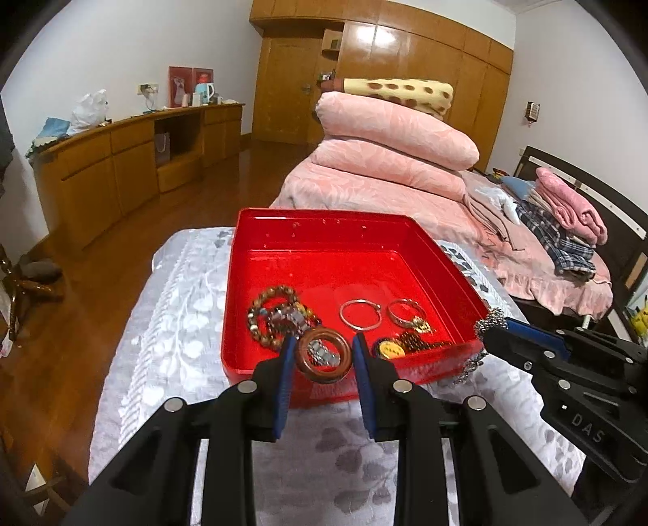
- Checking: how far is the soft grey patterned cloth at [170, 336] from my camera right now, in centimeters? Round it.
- approx. 21cm
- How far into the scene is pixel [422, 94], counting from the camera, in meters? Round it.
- approx. 0.71m
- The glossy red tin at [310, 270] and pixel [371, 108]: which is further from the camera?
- pixel [371, 108]
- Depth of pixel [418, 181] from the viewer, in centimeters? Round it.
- approx. 86cm
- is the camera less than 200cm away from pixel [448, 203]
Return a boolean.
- true
